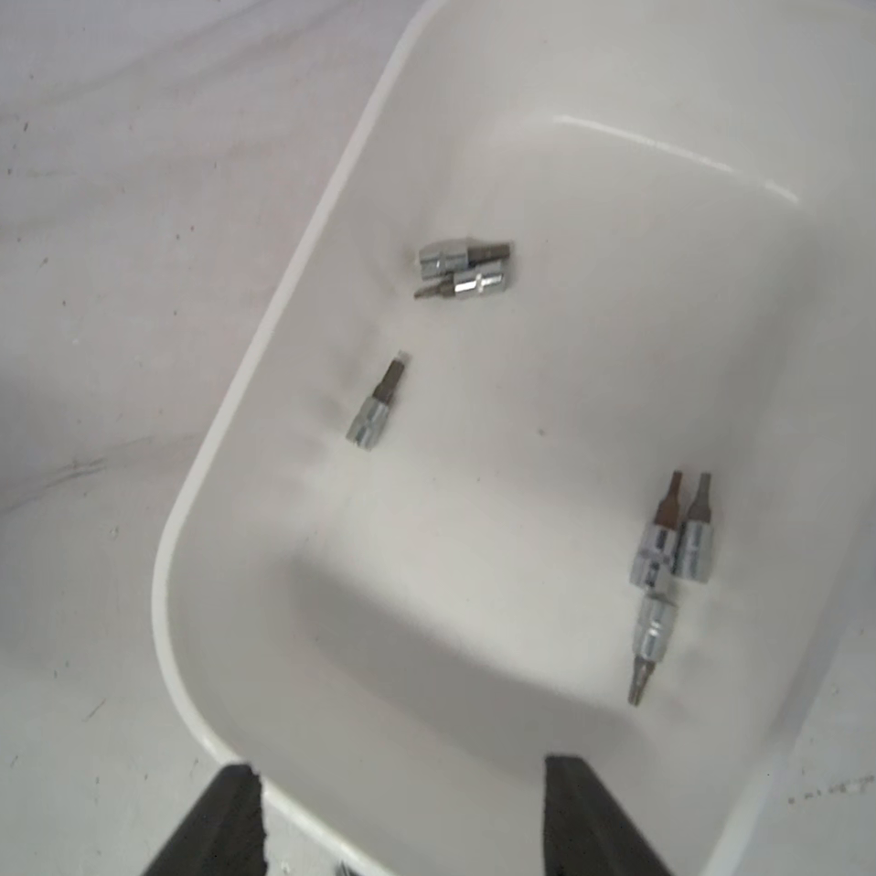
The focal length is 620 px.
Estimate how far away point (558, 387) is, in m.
0.223
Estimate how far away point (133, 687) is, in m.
0.249
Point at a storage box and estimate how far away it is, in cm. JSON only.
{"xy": [718, 336], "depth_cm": 21.3}
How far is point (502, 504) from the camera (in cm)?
22.2
